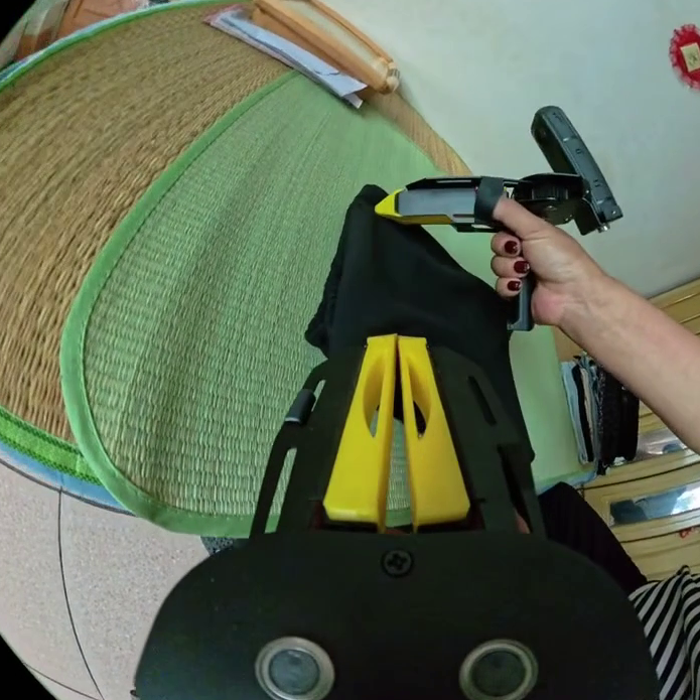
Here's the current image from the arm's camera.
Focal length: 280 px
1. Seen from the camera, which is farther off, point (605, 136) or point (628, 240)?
Point (628, 240)
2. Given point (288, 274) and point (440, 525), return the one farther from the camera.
Point (288, 274)
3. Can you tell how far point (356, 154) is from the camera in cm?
43.1 centimeters
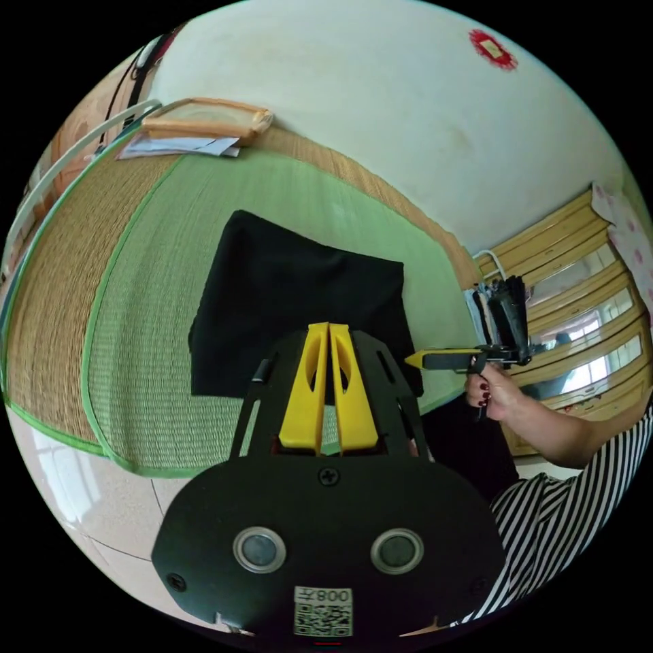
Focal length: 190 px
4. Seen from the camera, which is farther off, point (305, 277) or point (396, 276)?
Point (396, 276)
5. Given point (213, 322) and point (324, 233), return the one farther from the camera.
Point (324, 233)
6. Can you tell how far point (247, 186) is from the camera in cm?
36.3 centimeters
